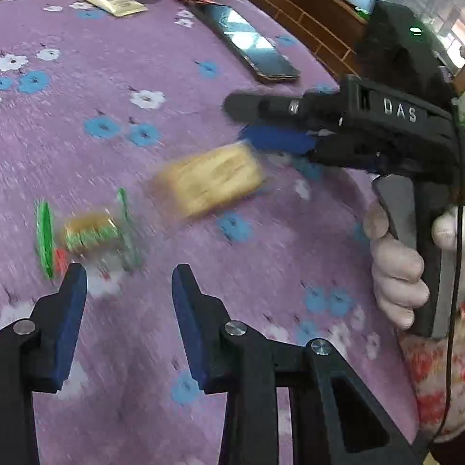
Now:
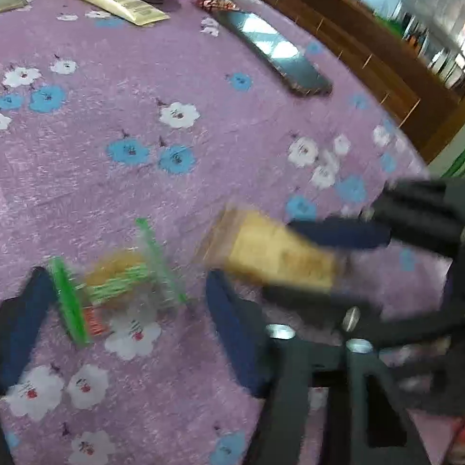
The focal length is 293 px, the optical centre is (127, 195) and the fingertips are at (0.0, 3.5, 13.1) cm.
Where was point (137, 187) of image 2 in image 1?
[109, 156]
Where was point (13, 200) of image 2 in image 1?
[3, 165]
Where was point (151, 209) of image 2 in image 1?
[119, 173]
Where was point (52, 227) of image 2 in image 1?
[36, 187]
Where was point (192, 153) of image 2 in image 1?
[158, 130]
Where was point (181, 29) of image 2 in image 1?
[157, 20]
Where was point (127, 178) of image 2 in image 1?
[101, 148]
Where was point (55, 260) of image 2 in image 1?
[39, 213]
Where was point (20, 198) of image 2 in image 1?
[9, 164]
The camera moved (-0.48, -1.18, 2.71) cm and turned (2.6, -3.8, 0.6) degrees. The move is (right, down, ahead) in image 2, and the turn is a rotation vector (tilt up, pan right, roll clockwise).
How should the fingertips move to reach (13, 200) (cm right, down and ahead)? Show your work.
Same point in image 1: (3, 165)
Lens distortion: too large to triangulate
Estimated depth ≈ 13.9 cm
Right of the camera ≈ -5.7 cm
Down from the camera ≈ 0.2 cm
From the fingertips = (right, down, depth) − fingertips = (-5.7, 0.2, 13.9) − (0.0, 3.5, 13.1) = (-5.7, -3.3, 0.8) cm
Would the fingertips close on that exact spot? no
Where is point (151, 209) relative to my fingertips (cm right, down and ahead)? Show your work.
Same point in image 1: (119, 173)
Lens distortion: small
With the camera's turn undone = (119, 173) rotated by (-2.6, 3.8, -0.6) degrees = (138, 186)
Parallax in y = 186 − 209 = -23 px
Pixels from centre = 186 − 195 = -9 px
Depth = (focal length × move down − pixels from centre × move ahead) / parallax = (293 × (-1.18) − (-9) × 2.71) / (-23) = (-345.74 − (-24.39)) / (-23) = -321.35 / (-23) = 14.0 cm
Right of the camera = (x − centre x) × depth / focal length = (151 − 127) × 14.0 / 293 = 1.1 cm
Down from the camera = (y − centre y) × depth / focal length = (209 − 195) × 14.0 / 293 = 0.7 cm
From the fingertips = (right, down, depth) − fingertips = (1.1, 0.7, 14.0) − (0.0, 3.5, 13.1) = (1.1, -2.8, 0.9) cm
Would the fingertips close on that exact spot? no
